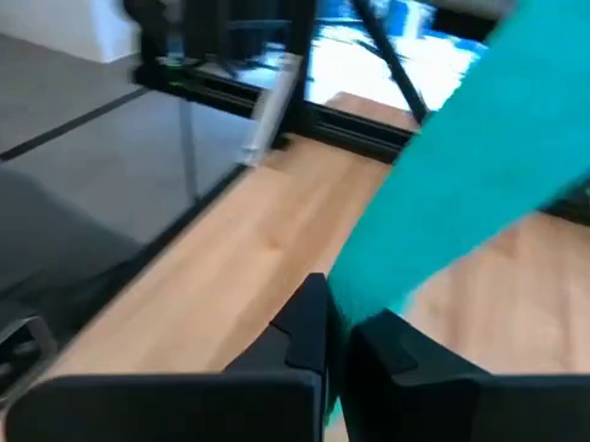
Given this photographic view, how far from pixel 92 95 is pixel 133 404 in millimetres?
2467

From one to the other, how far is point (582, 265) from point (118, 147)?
179.6 centimetres

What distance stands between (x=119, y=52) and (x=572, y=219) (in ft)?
8.961

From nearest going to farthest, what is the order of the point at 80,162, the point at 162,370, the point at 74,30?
1. the point at 162,370
2. the point at 80,162
3. the point at 74,30

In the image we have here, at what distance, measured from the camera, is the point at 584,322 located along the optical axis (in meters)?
0.358

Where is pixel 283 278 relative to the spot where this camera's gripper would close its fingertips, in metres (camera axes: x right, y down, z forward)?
(-0.020, 0.032, 0.248)

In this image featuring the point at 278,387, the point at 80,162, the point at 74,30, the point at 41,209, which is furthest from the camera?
the point at 74,30

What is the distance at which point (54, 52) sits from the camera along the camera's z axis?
8.267ft

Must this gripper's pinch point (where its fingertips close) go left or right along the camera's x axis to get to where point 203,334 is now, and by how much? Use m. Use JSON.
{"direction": "left", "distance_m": 0.080}

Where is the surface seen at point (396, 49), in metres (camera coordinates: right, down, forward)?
(0.118, -0.200, 0.464)

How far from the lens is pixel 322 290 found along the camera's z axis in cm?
9.3

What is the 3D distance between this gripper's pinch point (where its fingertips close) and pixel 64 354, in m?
0.254

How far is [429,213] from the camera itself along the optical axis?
0.075 meters

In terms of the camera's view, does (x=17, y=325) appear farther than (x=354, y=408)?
Yes

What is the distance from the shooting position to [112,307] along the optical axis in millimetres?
312

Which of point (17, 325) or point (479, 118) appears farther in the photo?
point (17, 325)

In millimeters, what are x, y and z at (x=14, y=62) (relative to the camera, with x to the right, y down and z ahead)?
(-1676, -949, 2337)

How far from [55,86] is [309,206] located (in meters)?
2.293

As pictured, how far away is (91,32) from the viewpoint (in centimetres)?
234.5

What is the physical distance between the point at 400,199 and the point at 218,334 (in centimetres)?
25.9

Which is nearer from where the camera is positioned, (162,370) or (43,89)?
(162,370)

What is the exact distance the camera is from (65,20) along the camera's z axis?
2.358 meters

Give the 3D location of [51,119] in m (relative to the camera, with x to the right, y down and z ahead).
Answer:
(-1.181, -0.491, 1.902)

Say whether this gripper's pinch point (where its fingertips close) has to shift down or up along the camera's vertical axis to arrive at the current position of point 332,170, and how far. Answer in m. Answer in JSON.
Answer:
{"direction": "up", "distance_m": 0.083}

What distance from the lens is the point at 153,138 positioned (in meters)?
1.882

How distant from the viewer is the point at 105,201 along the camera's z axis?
4.935 ft

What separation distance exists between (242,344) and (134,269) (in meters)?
0.120
